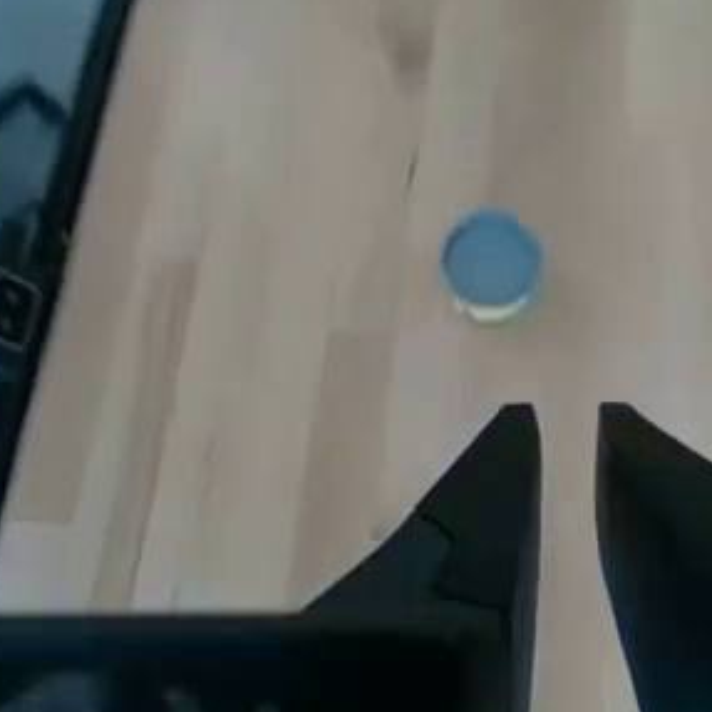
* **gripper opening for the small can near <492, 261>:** 6.8 cm
